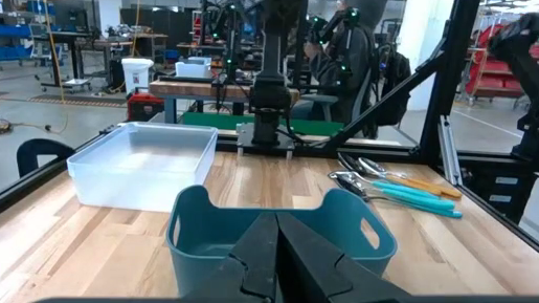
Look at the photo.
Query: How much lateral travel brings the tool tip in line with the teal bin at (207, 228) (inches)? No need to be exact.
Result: 2 in left
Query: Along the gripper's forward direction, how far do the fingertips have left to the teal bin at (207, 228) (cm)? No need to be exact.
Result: about 26 cm
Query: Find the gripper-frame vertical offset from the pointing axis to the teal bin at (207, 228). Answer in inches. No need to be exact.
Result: 6 in down
